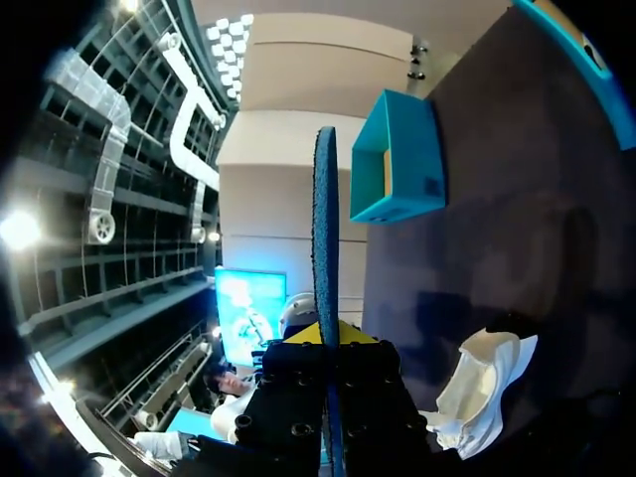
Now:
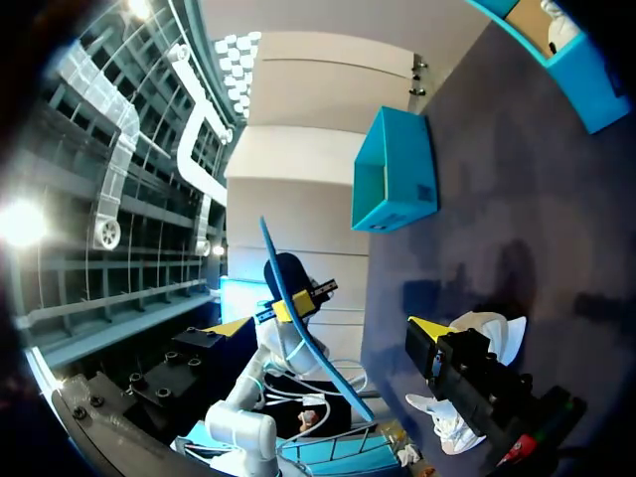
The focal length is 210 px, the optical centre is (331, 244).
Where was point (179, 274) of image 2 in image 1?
[175, 263]
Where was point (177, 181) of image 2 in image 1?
[170, 169]
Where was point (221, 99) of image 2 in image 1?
[213, 85]
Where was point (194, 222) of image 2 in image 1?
[188, 209]
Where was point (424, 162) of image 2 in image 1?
[432, 152]
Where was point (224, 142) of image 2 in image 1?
[217, 128]
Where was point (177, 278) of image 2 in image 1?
[173, 267]
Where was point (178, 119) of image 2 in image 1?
[170, 107]
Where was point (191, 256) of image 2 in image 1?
[186, 244]
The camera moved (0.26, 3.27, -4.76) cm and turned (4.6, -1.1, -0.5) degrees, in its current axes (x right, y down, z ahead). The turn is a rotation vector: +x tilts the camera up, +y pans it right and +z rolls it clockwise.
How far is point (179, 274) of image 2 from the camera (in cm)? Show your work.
Match in image 1: (175, 263)
Lens distortion: too large to triangulate
Depth by eye ≈ 509.5 cm
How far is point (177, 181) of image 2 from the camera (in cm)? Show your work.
Match in image 1: (170, 169)
Lens distortion: too large to triangulate
Depth by eye ≈ 436.9 cm
